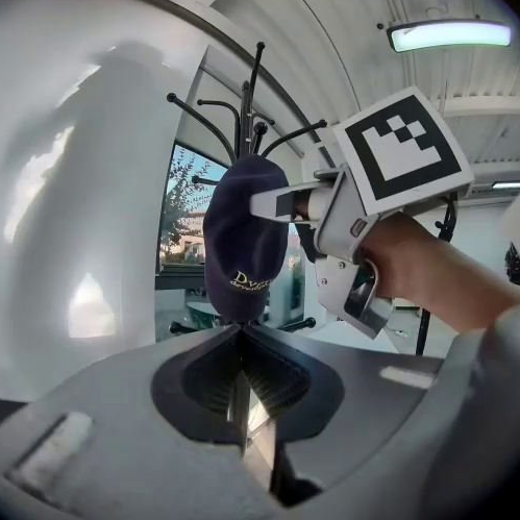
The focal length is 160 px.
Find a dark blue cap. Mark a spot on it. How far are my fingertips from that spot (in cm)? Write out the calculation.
Where the fingertips would meet: at (248, 323), depth ≈ 11.0 cm
Dark blue cap: at (244, 246), depth ≈ 19.6 cm
Ahead = object depth - fingertip depth = 19.6 - 11.0 = 8.6 cm
Right of the fingertips ≈ 0.0 cm
Down from the fingertips ≈ -6.0 cm
Distance = √(ahead² + right² + down²) = √(8.6² + 0.0² + (-6.0)²) = 10.5 cm
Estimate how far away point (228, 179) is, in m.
0.188
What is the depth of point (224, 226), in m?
0.199
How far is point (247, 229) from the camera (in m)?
0.192
